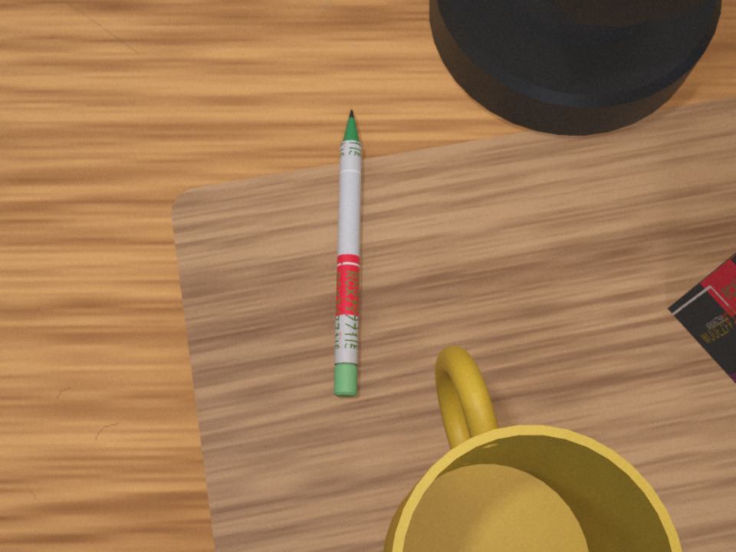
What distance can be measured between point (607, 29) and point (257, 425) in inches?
8.86

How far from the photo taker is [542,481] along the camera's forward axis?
35.9 cm

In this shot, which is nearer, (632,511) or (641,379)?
(632,511)

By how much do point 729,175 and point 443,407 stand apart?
18.2 cm

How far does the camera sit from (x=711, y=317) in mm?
357

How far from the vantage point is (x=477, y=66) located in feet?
1.27

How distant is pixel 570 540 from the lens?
35.2 cm

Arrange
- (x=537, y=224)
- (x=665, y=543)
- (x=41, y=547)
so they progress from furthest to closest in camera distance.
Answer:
(x=537, y=224) > (x=41, y=547) > (x=665, y=543)

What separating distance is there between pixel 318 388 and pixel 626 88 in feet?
0.61

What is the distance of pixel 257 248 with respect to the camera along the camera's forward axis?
0.39 m

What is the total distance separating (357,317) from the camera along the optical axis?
376 mm

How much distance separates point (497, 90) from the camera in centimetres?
38.9

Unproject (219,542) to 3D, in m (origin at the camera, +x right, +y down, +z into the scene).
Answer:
(-0.060, 0.108, 0.355)

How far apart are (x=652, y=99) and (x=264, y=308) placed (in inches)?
7.72

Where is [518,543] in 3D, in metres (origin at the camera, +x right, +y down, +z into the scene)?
(0.061, 0.108, 0.352)

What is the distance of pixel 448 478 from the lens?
359 mm

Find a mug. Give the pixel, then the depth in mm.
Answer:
[522, 485], 358 mm

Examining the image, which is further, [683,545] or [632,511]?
[683,545]
